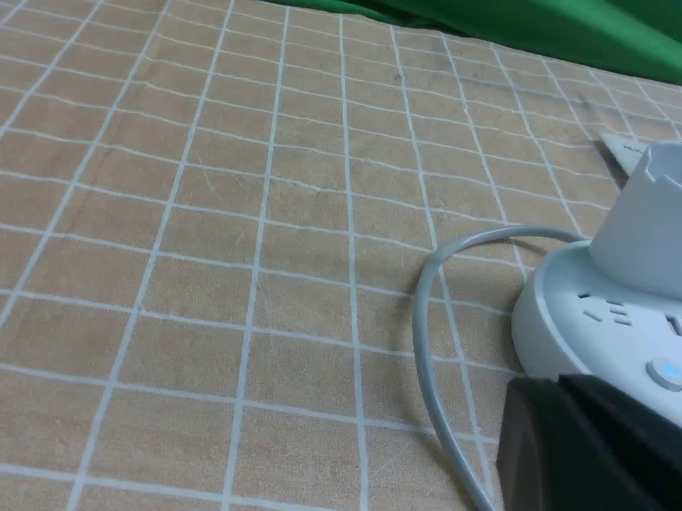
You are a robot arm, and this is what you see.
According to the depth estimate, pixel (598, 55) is 64.4 centimetres from the camera.
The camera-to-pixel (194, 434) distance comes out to 23.9 centimetres.
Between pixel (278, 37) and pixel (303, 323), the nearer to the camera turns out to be pixel (303, 323).
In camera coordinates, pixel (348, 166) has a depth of 41.4 centimetres.
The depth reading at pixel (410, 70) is 55.7 centimetres.
